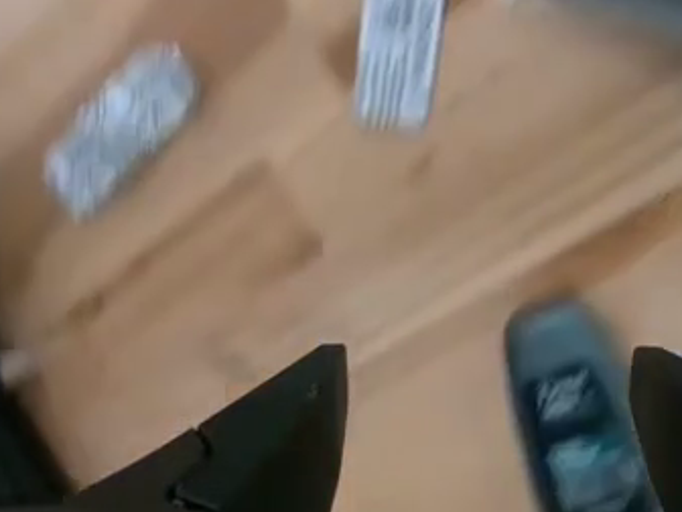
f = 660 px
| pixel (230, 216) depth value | 0.268 meters |
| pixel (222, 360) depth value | 0.284 meters |
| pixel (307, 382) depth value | 0.088 meters |
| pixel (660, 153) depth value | 0.201 meters |
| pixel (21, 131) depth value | 0.298 meters |
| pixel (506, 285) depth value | 0.230 meters |
